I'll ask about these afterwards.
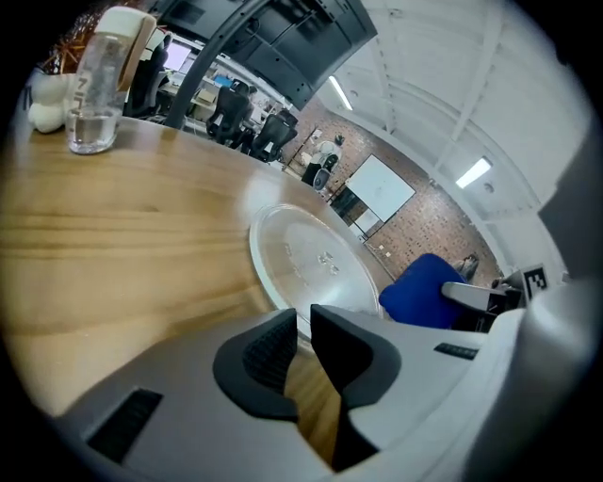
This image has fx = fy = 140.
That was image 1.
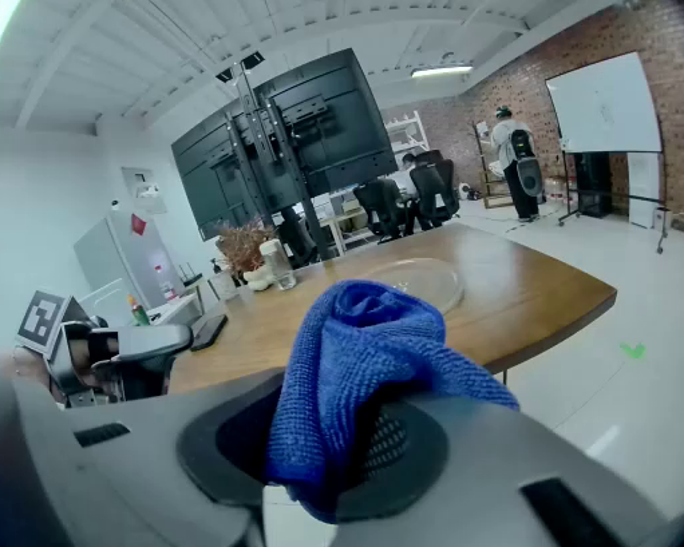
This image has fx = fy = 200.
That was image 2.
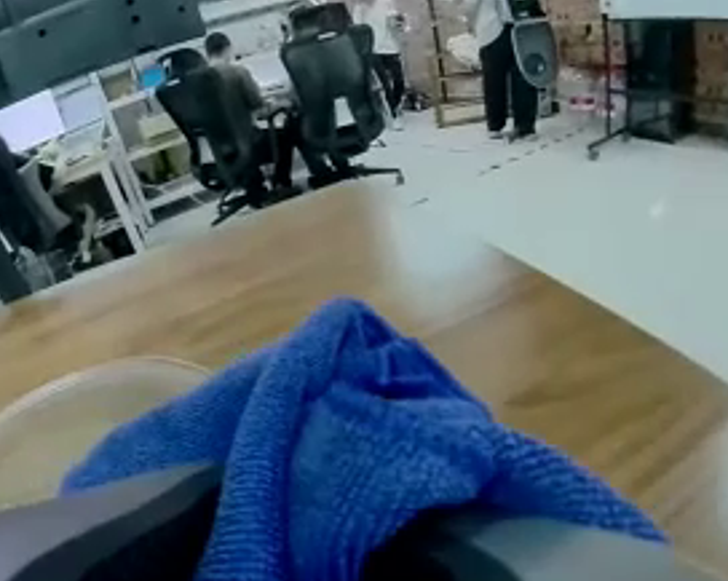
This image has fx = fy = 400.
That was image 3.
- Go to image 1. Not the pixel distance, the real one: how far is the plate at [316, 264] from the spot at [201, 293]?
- about 13.1 cm
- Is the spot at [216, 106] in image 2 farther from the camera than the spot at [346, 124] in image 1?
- no
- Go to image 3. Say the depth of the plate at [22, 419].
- about 20.3 cm
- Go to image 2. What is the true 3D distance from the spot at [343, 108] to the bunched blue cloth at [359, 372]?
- about 106.7 cm
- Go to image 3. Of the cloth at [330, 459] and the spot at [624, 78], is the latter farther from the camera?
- yes
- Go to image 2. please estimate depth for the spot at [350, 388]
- about 7.7 cm
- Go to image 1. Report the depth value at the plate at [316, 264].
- about 18.0 cm
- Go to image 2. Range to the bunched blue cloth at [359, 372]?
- about 8.0 cm
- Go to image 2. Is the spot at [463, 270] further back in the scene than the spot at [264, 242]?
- no
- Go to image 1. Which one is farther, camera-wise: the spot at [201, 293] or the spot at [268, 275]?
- the spot at [268, 275]
